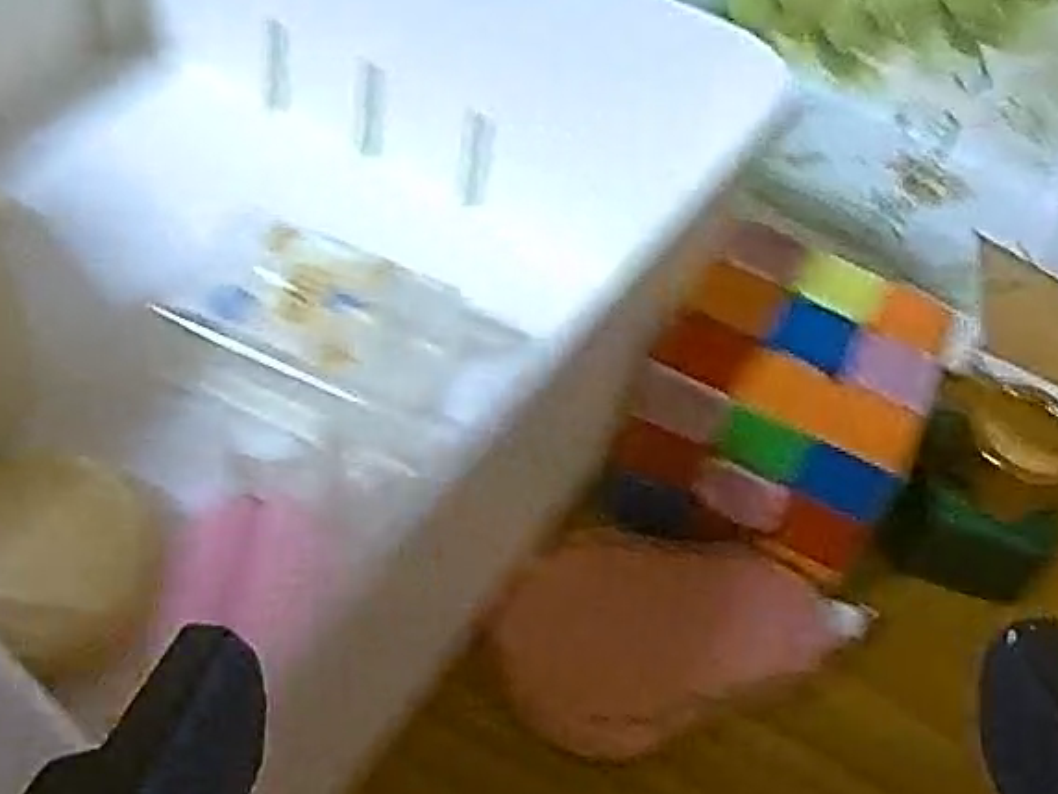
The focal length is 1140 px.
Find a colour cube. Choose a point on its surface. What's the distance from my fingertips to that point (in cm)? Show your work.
Where the fingertips would meet: at (637, 647), depth ≈ 12.9 cm
Colour cube: at (777, 409), depth ≈ 22.6 cm
Ahead = object depth - fingertip depth = 22.6 - 12.9 = 9.7 cm
Right of the fingertips ≈ 2.9 cm
Down from the fingertips ≈ -2.1 cm
Total distance = √(ahead² + right² + down²) = √(9.7² + 2.9² + (-2.1)²) = 10.3 cm
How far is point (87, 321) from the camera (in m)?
0.277
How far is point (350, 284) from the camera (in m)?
0.263
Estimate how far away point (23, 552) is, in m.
0.207
